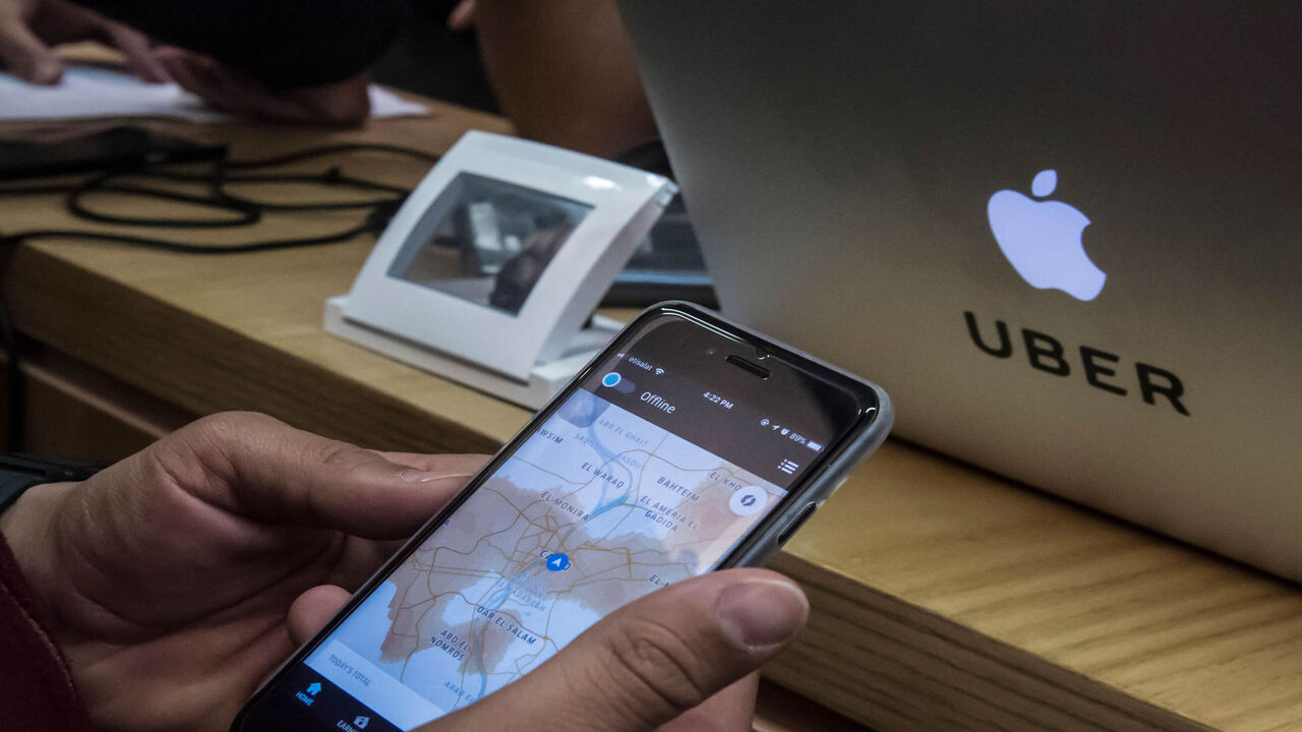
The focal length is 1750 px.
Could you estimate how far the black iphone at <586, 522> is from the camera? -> 30.7 cm.
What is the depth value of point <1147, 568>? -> 32.1 cm.
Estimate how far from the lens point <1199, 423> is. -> 30.2 cm.
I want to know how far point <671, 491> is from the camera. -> 30.6 cm.
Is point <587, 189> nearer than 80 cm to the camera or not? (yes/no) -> Yes.
